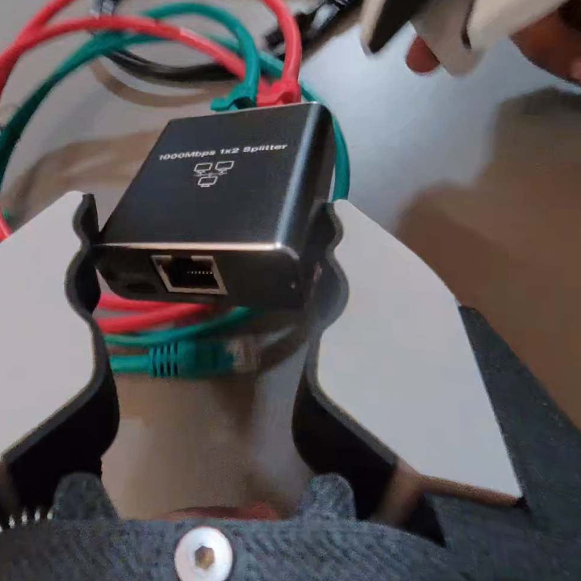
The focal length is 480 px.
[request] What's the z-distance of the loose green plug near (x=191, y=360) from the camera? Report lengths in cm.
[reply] Around 17.5 centimetres
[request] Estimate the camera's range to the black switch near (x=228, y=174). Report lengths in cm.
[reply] Around 12.1 centimetres
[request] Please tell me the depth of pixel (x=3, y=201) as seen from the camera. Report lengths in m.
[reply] Around 0.217 metres
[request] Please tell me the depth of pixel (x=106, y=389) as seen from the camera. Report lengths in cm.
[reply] Around 7.3 centimetres
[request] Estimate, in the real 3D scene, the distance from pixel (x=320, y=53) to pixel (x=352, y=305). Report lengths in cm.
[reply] Around 21.2 centimetres
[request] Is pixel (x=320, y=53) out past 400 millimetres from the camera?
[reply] No
